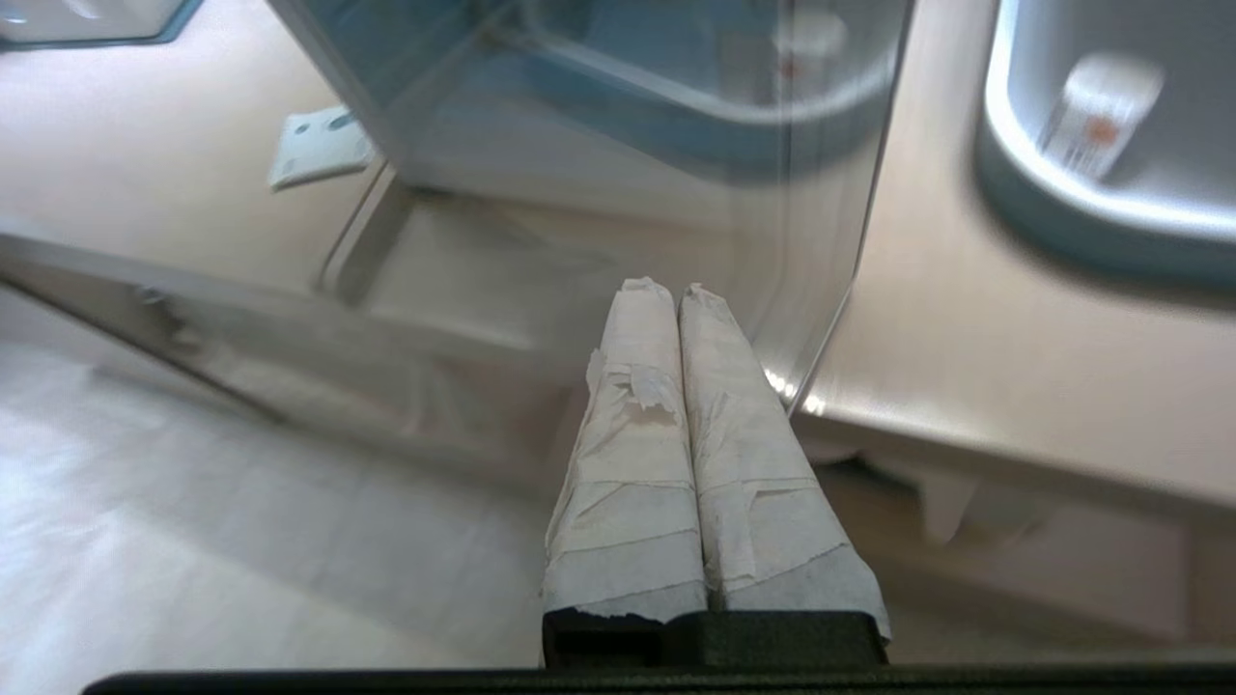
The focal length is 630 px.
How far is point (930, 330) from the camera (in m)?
0.400
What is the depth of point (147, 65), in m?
0.798
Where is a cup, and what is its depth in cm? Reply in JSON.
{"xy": [1100, 115], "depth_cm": 37.8}
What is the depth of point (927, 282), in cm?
41.4
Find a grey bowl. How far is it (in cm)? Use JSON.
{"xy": [1061, 208], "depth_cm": 37.7}
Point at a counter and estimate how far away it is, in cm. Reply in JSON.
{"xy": [966, 327], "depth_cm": 39.5}
